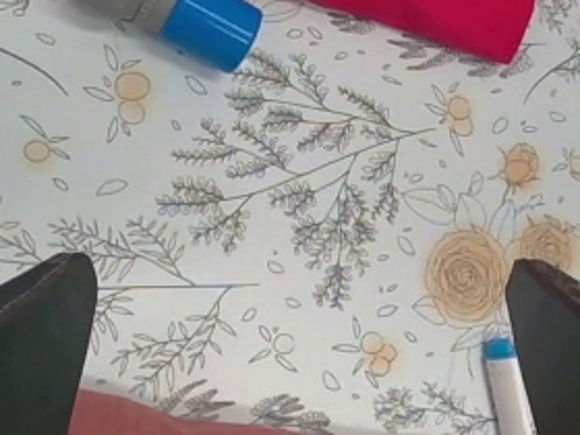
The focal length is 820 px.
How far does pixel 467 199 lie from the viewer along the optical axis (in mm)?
346

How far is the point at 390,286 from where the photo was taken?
331 millimetres

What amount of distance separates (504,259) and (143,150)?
0.16 metres

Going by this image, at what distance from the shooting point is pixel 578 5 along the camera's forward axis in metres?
0.37

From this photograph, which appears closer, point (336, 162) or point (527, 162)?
point (336, 162)

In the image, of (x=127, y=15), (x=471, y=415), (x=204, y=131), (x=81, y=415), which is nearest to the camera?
(x=81, y=415)

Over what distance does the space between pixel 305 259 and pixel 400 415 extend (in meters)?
0.07

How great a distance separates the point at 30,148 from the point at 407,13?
158mm

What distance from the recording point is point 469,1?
33.6 cm

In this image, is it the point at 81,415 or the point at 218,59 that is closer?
the point at 81,415

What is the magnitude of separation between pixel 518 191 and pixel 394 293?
7.5 cm

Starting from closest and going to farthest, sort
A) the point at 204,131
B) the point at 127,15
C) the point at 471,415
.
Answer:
1. the point at 127,15
2. the point at 204,131
3. the point at 471,415

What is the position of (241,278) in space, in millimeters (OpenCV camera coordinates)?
(-18, 23, 312)

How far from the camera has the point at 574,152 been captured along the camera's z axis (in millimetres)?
365

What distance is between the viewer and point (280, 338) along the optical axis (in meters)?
0.32

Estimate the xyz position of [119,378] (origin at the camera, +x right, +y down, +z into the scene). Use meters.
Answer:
(-0.061, 0.057, 0.296)

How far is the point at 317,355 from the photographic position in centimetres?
31.9

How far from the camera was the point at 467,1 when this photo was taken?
336 mm

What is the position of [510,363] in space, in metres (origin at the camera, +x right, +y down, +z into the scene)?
(0.092, 0.061, 0.341)

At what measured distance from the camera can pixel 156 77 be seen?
0.31 meters

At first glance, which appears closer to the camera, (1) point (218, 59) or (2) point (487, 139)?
(1) point (218, 59)

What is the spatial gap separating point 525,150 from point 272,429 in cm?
16.5
